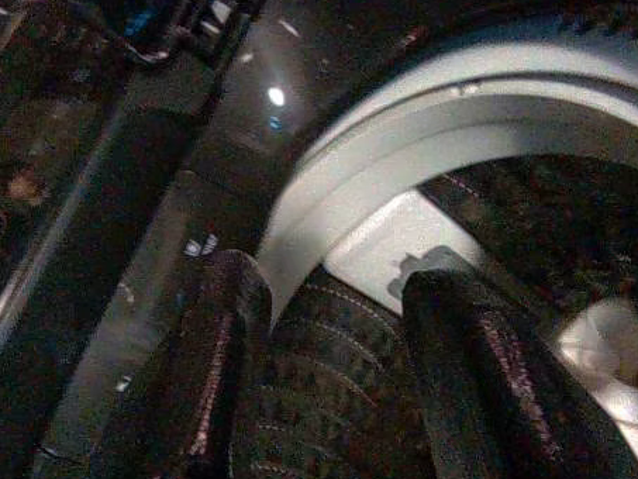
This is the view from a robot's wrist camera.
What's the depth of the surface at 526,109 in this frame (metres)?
0.322 m.
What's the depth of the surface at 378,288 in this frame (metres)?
0.514 m.
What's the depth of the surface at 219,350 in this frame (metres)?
0.071 m.
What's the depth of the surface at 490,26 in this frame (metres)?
0.332 m.
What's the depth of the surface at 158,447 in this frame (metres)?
0.061 m.
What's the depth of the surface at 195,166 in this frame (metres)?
0.380 m.
